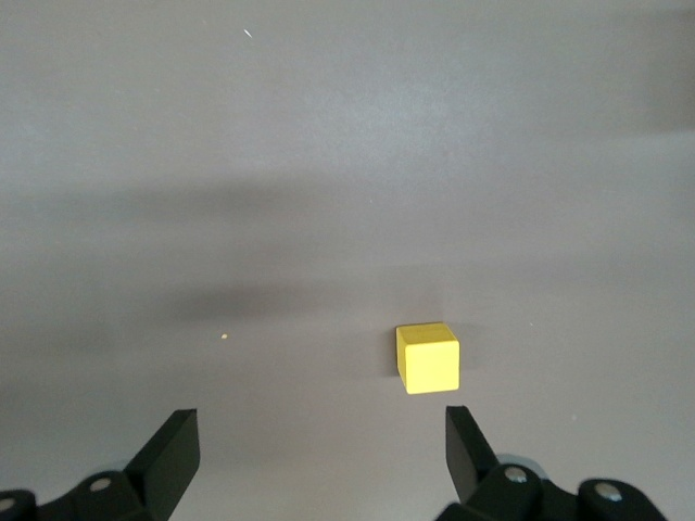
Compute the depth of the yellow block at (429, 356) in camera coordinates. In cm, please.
The depth is 38 cm.
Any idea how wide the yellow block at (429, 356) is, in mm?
Approximately 60 mm.
